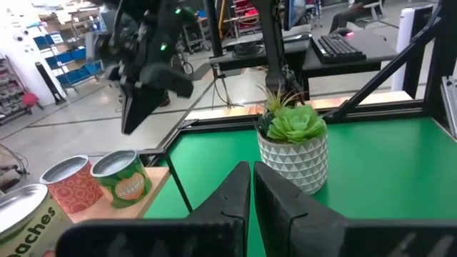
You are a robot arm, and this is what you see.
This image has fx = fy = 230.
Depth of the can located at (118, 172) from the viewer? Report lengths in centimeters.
28.7
